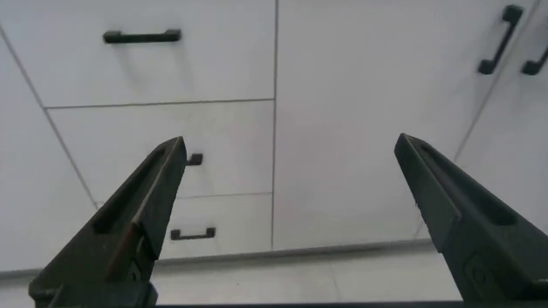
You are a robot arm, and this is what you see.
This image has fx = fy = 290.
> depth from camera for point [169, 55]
approximately 429 millimeters
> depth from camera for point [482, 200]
approximately 88 millimeters
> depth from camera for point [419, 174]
approximately 108 millimeters
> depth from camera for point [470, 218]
approximately 81 millimeters
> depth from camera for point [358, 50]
approximately 452 millimeters
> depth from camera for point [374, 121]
approximately 540 millimeters
